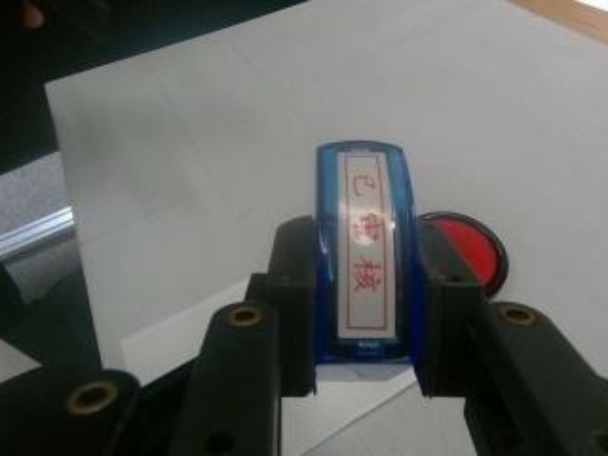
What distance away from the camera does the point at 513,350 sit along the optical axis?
0.061 meters

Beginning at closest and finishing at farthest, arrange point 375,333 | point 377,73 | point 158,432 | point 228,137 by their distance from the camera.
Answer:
point 158,432 < point 375,333 < point 228,137 < point 377,73

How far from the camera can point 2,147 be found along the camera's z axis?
3.566 ft

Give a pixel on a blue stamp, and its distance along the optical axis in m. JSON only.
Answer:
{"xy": [363, 255], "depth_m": 0.090}

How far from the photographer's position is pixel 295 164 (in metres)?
0.329

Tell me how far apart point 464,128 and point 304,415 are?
25.3cm

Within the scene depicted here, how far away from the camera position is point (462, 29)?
1.410ft

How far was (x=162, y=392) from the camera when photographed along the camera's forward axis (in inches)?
2.58

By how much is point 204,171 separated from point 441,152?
18.9cm

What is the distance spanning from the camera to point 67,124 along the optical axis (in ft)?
1.318

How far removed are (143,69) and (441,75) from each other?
31.2 centimetres

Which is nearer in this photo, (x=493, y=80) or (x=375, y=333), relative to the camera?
(x=375, y=333)

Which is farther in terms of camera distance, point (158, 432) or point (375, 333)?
point (375, 333)

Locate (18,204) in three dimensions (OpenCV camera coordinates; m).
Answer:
(-0.941, -0.078, 1.386)

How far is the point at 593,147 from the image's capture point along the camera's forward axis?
303 millimetres

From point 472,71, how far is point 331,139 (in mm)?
159

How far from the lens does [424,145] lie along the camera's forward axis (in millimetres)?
326

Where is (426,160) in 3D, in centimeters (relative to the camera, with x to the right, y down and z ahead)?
(9.5, -5.2, 31.5)
